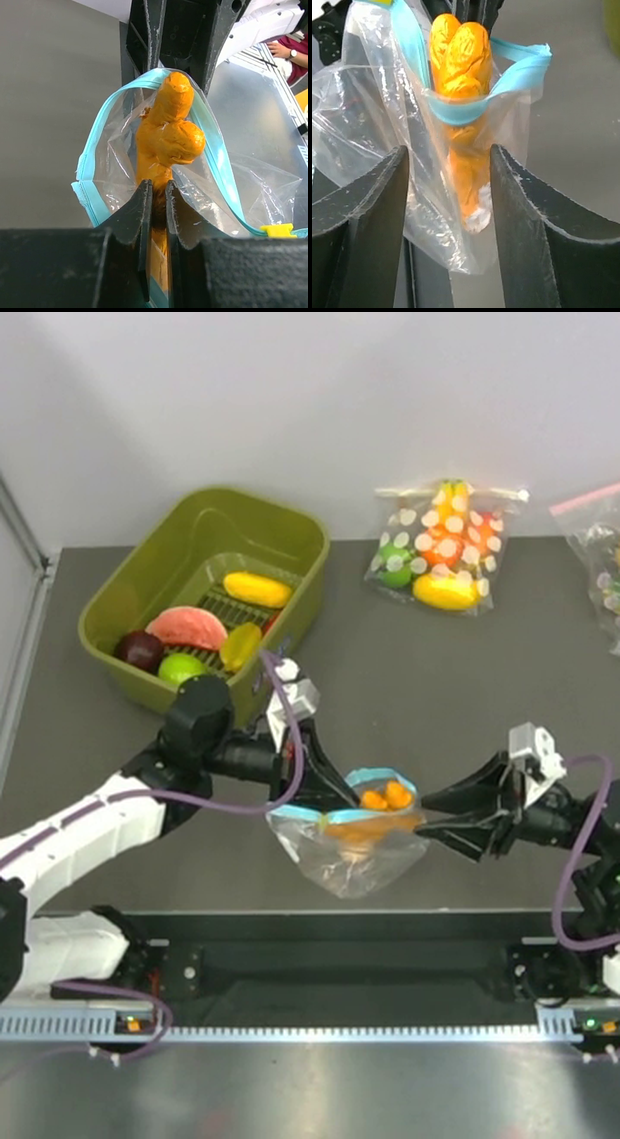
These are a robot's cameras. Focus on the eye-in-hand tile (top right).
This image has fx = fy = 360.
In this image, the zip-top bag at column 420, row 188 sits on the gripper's left.
